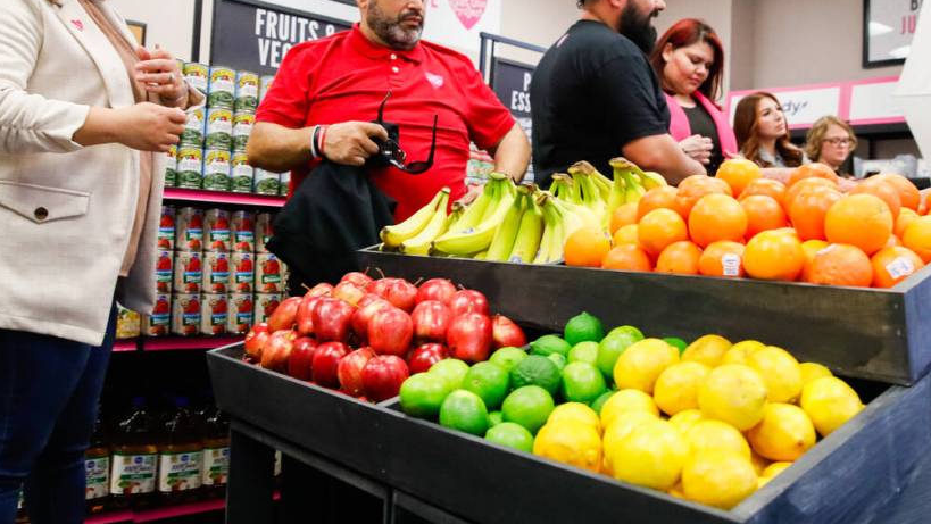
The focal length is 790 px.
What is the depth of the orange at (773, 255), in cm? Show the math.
Edges: (742, 258), (805, 258)
Actual size ≈ 9.0 cm
Size in pixels = 805 - 742 = 63 px
Distance from the camera = focal length × actual size / size in pixels = 790 × 9.0 / 63 = 112.9 cm
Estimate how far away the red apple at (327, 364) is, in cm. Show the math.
Edges: (335, 341), (322, 386)
Actual size ≈ 7.8 cm
Size in pixels = √((335 - 322)² + (386 - 341)²) = 47 px
Distance from the camera = focal length × actual size / size in pixels = 790 × 7.8 / 47 = 131.1 cm
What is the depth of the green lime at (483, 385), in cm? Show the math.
Edges: (468, 370), (507, 395)
Actual size ≈ 6.7 cm
Size in pixels = √((507 - 468)² + (395 - 370)²) = 46 px
Distance from the camera = focal length × actual size / size in pixels = 790 × 6.7 / 46 = 115.1 cm
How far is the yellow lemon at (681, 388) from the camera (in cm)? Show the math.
Edges: (655, 404), (711, 369)
Actual size ≈ 8.4 cm
Size in pixels = √((711 - 655)² + (404 - 369)²) = 66 px
Distance from the camera = focal length × actual size / size in pixels = 790 × 8.4 / 66 = 100.5 cm
